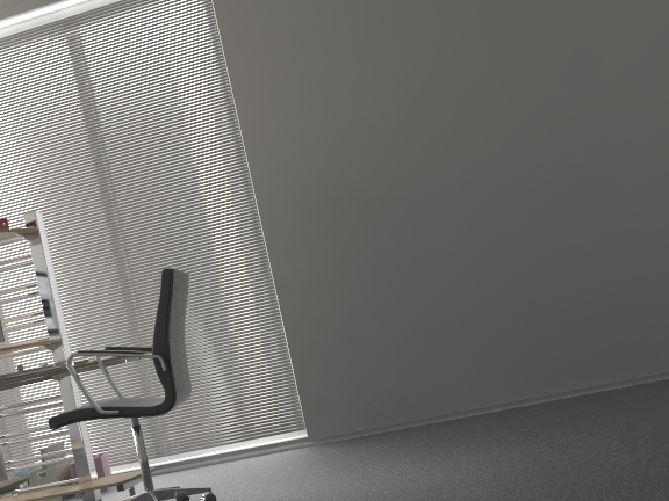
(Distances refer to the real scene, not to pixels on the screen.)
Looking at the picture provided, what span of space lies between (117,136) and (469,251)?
2.25m

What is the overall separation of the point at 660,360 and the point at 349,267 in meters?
1.75

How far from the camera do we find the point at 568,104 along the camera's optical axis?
557 cm

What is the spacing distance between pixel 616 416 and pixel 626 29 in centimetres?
216

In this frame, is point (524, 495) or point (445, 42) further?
point (445, 42)

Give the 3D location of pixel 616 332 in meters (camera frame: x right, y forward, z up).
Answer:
(1.50, 5.50, -0.44)

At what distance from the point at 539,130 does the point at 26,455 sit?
12.0ft

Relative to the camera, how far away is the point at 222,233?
19.9ft

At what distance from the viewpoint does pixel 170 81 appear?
6165 mm

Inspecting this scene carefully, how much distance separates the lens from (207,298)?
6.10 meters

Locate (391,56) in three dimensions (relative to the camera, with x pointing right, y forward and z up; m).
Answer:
(0.32, 5.79, 1.09)

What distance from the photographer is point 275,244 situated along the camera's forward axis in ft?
19.5

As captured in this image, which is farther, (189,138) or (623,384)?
(189,138)

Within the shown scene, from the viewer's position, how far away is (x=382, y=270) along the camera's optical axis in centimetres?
579

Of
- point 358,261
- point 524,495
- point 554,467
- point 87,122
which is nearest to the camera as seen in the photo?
point 524,495

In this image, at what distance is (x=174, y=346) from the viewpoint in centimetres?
445

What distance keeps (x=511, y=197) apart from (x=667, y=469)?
256cm

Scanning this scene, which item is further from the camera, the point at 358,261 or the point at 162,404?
the point at 358,261

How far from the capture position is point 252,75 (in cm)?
598

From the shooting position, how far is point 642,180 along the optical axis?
5481mm

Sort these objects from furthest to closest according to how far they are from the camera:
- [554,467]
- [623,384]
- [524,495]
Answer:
[623,384], [554,467], [524,495]

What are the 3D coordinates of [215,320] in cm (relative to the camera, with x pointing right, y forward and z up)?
(-71, 609, -42)

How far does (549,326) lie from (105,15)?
323cm
